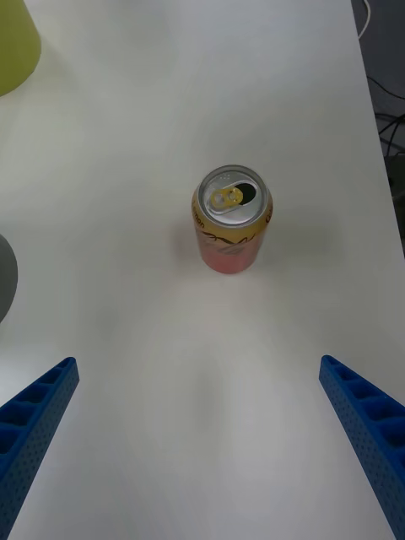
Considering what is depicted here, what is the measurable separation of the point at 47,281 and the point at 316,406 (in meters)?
0.318

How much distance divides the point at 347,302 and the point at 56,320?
316 mm

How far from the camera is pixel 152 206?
0.393 m

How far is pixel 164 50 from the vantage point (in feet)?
1.493

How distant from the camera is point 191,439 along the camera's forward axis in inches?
12.80

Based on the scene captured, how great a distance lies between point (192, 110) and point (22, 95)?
236mm

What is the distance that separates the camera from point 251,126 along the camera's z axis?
1.362 feet

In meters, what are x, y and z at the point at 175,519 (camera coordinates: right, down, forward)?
(-0.024, 0.232, 0.308)

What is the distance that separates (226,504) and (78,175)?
1.292ft

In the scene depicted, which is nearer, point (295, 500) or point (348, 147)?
point (295, 500)

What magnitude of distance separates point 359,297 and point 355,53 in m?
0.331

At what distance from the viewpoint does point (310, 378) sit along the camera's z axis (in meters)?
0.334

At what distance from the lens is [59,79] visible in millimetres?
451

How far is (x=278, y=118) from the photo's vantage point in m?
0.417

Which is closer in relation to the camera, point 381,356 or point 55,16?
point 381,356

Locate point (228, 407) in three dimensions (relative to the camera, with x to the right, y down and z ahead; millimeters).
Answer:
(27, 136, 331)

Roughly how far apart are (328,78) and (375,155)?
0.410 ft

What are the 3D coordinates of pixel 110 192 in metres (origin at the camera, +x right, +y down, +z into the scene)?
(-0.110, -0.096, 0.401)

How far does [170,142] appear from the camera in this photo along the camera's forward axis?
41.5 centimetres

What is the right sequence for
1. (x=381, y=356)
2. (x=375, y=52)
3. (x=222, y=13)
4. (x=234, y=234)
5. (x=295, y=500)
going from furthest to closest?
1. (x=375, y=52)
2. (x=222, y=13)
3. (x=381, y=356)
4. (x=295, y=500)
5. (x=234, y=234)

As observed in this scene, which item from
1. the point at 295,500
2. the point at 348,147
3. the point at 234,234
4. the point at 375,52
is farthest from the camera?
the point at 375,52

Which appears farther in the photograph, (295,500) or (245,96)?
(245,96)

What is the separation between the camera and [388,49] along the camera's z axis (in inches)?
55.65
